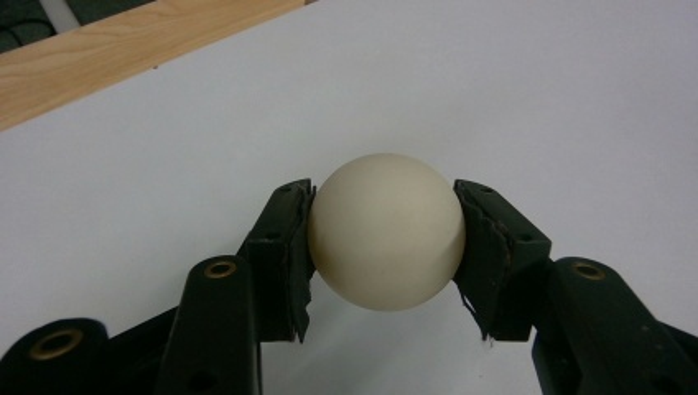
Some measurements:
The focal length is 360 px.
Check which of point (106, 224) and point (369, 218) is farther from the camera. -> point (106, 224)
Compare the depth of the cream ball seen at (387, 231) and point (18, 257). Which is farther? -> point (18, 257)
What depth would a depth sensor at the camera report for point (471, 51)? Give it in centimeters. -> 24.0
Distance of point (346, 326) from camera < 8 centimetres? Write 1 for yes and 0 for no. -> 0
